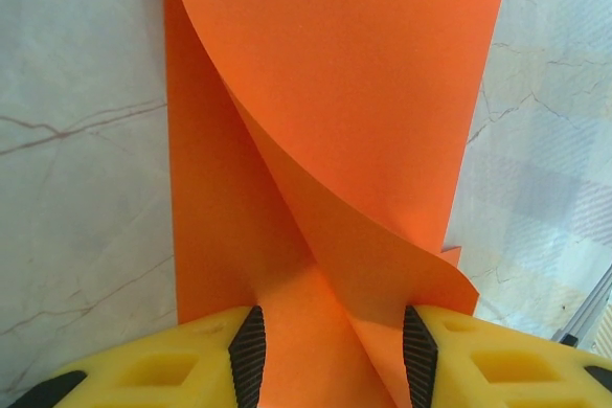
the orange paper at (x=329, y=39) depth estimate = 0.085 m
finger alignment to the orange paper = 0.001 m to the left; 0.059 m up
